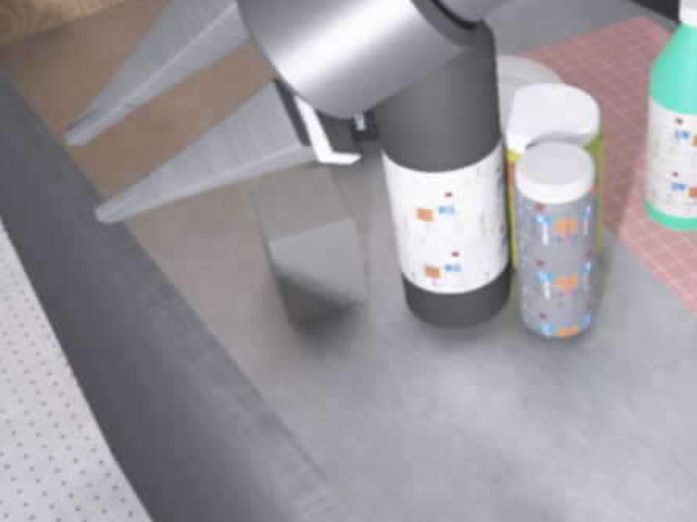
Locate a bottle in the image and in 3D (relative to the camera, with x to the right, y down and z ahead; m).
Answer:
[691,120], at (0.269, -0.110, 0.774)

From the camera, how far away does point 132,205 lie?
0.424 meters

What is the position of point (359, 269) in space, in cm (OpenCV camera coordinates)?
(0.9, 0.7, 82.3)

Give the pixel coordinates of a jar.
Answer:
(556, 238)

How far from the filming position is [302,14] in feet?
1.126

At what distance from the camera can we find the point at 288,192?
826 millimetres

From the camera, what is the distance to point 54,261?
994mm

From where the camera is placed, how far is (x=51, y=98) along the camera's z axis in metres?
1.166

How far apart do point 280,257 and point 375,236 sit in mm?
137

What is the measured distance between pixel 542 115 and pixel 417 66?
0.429 m

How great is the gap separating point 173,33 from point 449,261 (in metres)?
0.396

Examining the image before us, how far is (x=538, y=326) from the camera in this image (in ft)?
2.545

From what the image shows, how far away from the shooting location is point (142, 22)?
1.275 meters

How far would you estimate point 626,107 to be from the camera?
0.996 meters

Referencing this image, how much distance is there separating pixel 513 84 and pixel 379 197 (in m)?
0.213

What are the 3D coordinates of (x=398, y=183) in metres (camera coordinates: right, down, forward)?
(0.036, -0.056, 0.730)
